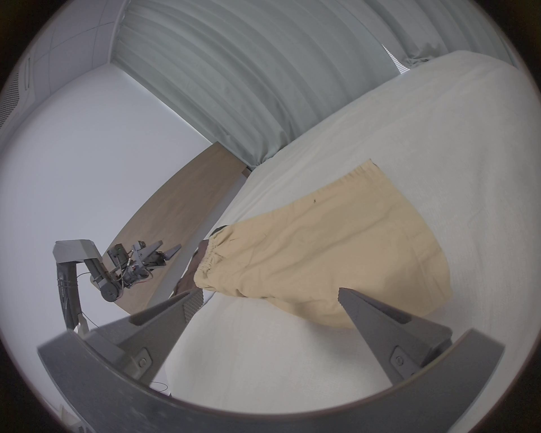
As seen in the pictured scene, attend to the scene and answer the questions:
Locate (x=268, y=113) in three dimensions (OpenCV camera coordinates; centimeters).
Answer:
(-1.5, -77.8, 95.7)

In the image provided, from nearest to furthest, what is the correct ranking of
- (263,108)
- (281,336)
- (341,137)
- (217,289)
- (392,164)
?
(281,336)
(392,164)
(217,289)
(341,137)
(263,108)

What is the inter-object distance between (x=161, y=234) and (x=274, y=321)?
943 mm

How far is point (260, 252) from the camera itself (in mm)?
273

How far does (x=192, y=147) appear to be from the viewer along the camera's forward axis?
1.177m

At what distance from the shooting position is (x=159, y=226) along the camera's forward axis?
2.660 feet

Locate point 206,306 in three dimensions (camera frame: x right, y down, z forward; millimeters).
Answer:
(-181, 254, 356)

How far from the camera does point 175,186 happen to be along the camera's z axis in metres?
0.952

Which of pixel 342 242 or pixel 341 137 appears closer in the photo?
pixel 342 242

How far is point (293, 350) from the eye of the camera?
0.439 ft

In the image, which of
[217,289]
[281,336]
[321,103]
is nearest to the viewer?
[281,336]

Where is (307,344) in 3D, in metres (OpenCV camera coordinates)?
(0.042, 0.144, 0.129)

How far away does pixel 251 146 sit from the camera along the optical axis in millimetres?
1251

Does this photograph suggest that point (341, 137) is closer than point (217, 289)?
No

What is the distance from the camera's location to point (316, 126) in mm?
851

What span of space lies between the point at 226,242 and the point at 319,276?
0.326 m

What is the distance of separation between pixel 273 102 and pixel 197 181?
84.7cm

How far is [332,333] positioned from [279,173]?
25.02 inches

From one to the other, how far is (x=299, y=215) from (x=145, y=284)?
974mm

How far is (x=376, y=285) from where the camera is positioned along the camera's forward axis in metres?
0.109

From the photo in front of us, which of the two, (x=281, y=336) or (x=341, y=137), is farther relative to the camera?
(x=341, y=137)

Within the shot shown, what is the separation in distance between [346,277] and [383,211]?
0.097m

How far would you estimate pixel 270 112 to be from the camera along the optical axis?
95.4cm
